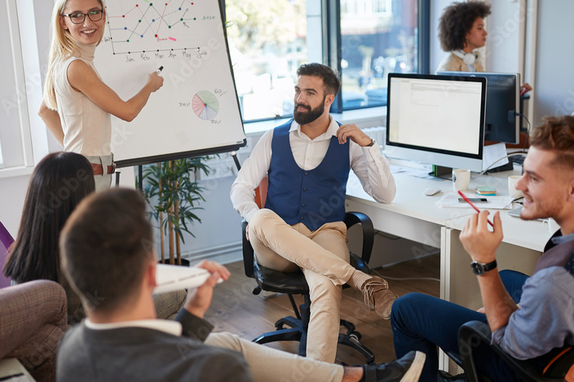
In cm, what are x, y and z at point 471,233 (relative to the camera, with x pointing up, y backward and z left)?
(-12, -183, -51)

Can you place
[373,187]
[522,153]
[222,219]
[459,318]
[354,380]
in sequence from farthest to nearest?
1. [222,219]
2. [522,153]
3. [373,187]
4. [459,318]
5. [354,380]

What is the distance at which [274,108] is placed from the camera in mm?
4760

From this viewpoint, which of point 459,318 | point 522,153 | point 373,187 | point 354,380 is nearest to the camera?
point 354,380

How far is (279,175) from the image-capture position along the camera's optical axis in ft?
9.68

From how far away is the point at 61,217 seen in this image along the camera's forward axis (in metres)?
1.87

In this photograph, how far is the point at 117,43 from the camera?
3.16 m

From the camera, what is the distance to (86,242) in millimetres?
1154

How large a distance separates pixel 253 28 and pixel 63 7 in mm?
2106

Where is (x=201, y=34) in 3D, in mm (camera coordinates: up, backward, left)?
(826, -3448, 451)

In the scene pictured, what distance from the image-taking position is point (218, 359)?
113 cm

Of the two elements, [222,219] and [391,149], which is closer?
[391,149]

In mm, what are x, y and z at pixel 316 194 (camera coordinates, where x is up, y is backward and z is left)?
(-15, -2915, -132)

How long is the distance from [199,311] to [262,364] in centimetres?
30

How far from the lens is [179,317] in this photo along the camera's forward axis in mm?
1554

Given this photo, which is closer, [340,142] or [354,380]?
[354,380]

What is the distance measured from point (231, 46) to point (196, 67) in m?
1.11

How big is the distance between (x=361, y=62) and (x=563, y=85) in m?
1.53

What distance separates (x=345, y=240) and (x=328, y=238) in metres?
0.10

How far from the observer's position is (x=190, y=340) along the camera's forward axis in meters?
1.21

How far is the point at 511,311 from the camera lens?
1.85 m

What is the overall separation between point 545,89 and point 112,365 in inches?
188

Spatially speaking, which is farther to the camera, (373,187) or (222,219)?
(222,219)
